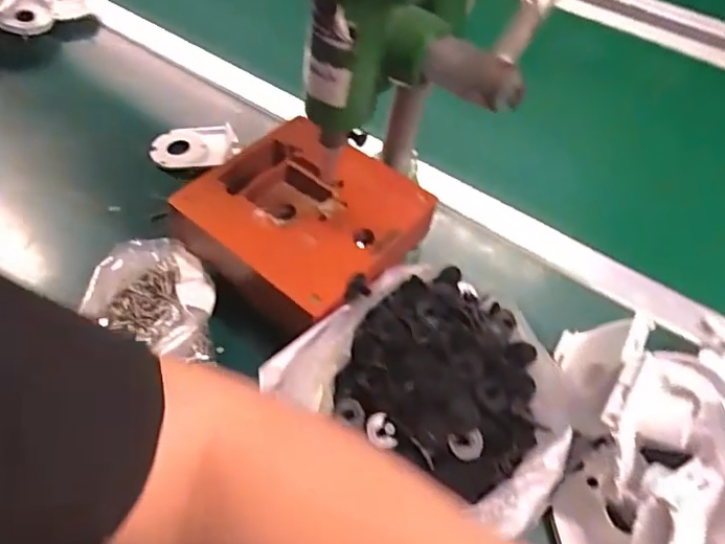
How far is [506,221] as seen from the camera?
566 mm

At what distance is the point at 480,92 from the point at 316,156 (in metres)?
0.198

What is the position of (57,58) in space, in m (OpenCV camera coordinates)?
(-0.354, -0.248, 0.625)

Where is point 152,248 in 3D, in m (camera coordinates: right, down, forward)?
(-0.168, -0.019, 0.454)

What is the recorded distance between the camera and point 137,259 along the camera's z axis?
0.447 meters

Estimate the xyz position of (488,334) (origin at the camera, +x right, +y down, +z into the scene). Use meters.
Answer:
(0.080, 0.039, 0.402)

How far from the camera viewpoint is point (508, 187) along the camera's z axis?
0.766 m

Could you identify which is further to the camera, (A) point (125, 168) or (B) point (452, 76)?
(A) point (125, 168)

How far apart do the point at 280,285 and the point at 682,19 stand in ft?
2.465

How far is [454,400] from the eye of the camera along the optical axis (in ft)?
1.205

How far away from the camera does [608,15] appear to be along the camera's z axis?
805mm

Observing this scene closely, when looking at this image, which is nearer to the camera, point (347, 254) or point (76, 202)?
point (347, 254)

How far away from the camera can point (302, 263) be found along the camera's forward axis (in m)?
0.413

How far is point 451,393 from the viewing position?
0.370 m

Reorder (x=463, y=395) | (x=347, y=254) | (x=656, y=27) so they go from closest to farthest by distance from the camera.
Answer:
1. (x=463, y=395)
2. (x=347, y=254)
3. (x=656, y=27)

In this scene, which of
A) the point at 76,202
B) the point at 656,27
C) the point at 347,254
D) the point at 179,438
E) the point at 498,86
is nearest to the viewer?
the point at 179,438

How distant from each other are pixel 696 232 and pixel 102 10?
2.763 feet

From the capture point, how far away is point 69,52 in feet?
2.068

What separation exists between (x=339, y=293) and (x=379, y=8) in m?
0.190

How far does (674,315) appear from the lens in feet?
1.691

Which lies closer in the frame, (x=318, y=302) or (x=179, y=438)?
(x=179, y=438)

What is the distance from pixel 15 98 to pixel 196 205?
329 millimetres

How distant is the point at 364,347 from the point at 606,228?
0.599 m
